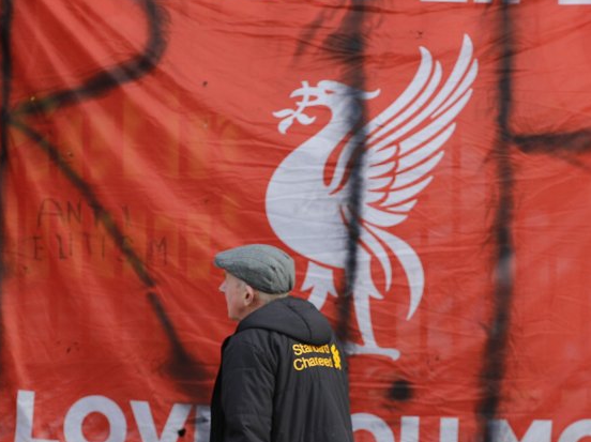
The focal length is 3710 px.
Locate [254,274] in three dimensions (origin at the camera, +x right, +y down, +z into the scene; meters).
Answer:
(-0.13, 0.17, 12.11)

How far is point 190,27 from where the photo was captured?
551 inches

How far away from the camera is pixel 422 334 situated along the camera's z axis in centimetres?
1398

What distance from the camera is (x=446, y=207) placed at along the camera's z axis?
14.0 m

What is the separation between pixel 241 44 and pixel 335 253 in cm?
86

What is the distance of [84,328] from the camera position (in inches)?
552

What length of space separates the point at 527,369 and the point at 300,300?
76.6 inches

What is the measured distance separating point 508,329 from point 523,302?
12 cm

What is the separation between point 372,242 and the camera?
45.8ft

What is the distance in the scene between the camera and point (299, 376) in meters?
11.9

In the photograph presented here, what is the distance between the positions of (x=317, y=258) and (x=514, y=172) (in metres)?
0.81

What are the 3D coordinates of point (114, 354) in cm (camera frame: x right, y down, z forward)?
(-68, 50, 1400)

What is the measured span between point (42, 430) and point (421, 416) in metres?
1.43

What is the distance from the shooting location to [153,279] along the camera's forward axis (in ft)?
45.9

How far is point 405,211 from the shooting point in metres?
14.0

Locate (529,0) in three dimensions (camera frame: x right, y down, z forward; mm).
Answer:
(878, -828, 13957)

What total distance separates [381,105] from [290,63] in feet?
1.25

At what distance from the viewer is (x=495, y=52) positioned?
45.8 feet
